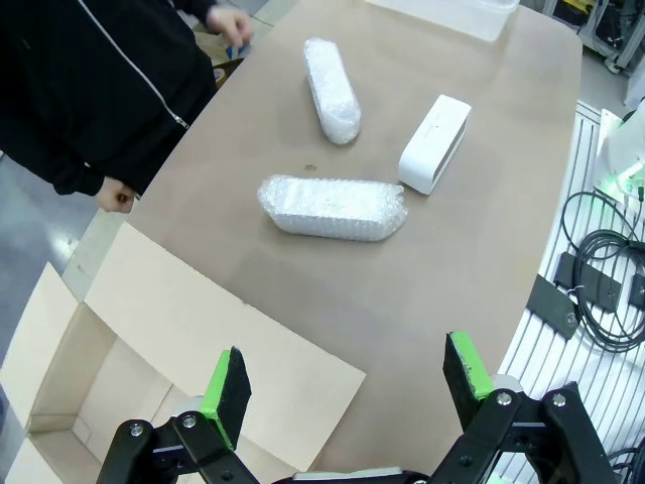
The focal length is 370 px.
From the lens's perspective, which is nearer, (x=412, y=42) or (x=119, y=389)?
(x=119, y=389)

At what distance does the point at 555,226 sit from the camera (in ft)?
1.94

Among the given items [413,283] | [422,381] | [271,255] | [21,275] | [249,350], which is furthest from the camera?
[21,275]

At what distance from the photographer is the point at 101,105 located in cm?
50.1

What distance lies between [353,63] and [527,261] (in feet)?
1.42

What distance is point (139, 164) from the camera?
654mm

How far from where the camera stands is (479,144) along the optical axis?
50.4cm

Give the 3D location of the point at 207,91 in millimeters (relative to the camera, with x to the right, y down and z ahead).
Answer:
(-239, -323, 690)

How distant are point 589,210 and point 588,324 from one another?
0.766ft

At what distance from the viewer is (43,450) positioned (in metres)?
0.36

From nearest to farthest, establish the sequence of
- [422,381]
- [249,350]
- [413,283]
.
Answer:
[249,350] → [422,381] → [413,283]

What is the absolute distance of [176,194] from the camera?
55.3cm

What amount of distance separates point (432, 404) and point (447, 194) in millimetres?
284

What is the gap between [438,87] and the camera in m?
0.55

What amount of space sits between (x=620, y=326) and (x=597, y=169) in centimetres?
32.5

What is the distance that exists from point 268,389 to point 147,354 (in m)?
0.15

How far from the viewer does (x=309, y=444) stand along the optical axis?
0.32 m

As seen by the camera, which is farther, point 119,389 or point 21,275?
point 21,275

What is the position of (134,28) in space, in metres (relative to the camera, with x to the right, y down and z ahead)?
(-0.310, -0.359, 0.471)

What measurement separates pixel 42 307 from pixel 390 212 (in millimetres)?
498

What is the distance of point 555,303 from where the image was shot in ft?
1.77

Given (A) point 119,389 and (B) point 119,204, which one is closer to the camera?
(A) point 119,389

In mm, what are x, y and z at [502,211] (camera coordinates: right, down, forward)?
(254, -49, 469)
